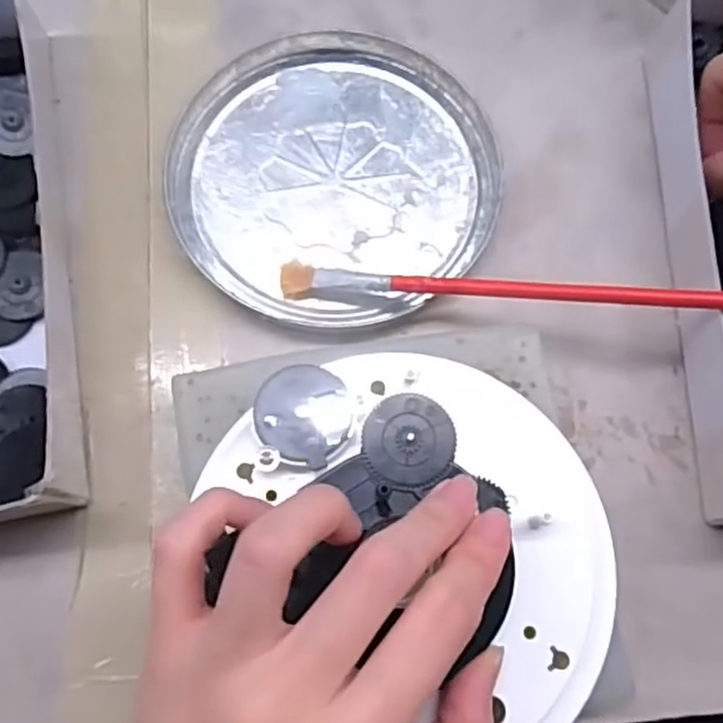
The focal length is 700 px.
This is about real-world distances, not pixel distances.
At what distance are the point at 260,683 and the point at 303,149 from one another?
0.683ft

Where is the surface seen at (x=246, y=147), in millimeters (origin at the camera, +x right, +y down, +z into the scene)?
(-47, -88, 289)

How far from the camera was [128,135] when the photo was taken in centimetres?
28.6

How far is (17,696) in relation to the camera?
0.233 meters

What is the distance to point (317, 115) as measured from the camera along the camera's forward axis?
0.292 metres

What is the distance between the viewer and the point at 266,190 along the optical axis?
283 mm

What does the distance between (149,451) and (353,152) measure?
0.471 feet

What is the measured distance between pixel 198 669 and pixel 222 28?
26.0 cm

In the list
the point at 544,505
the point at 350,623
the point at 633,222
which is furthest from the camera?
the point at 633,222

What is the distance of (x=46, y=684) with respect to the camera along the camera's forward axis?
0.233 meters

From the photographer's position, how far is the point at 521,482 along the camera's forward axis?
21.2cm

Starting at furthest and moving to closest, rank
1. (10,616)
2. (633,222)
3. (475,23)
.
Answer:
(475,23), (633,222), (10,616)

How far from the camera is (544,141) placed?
28.9 cm

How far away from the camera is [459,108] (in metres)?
0.294

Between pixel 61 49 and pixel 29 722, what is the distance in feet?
0.849

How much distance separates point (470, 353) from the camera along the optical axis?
0.236 m

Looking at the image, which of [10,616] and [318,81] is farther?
[318,81]

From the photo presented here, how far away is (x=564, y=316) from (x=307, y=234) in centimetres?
10.5

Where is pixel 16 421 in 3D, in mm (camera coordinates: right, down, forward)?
(-117, 20, 238)

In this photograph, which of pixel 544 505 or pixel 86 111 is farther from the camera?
pixel 86 111

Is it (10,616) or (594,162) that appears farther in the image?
(594,162)

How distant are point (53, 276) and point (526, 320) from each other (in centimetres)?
16.9

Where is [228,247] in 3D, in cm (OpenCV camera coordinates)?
(-5.2, -4.4, 27.4)
